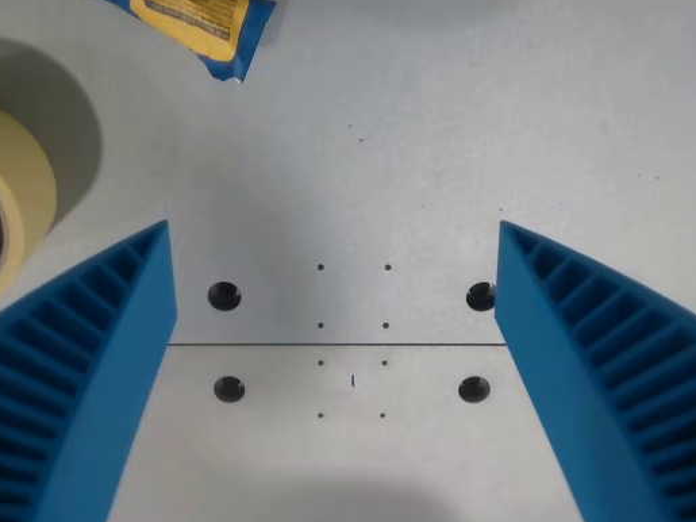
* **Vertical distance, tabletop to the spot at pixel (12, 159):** 1.2 inches
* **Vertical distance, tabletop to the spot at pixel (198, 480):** 0.0 inches
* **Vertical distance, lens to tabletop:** 15.2 inches
